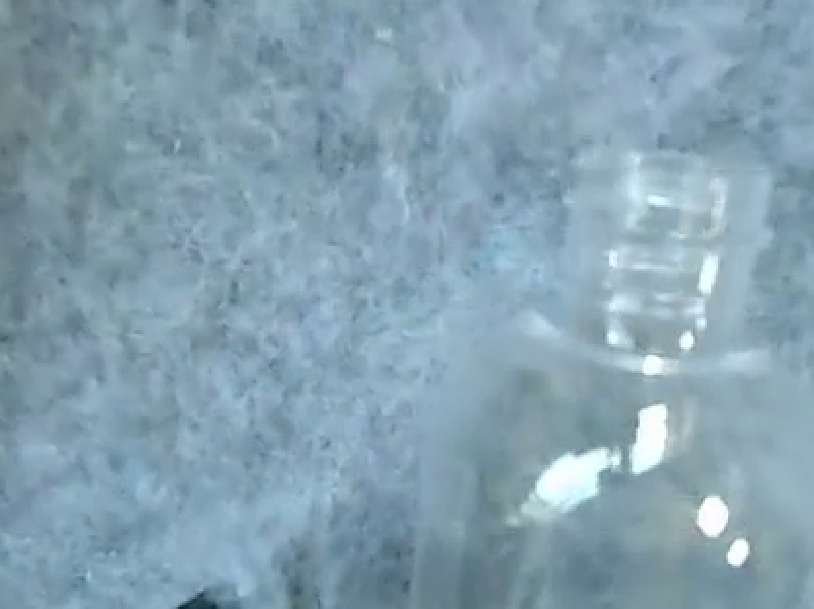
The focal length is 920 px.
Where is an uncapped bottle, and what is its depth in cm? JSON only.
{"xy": [640, 454], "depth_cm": 11.4}
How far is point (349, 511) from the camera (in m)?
0.127
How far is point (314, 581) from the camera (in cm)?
13.2
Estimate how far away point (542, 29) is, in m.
0.100
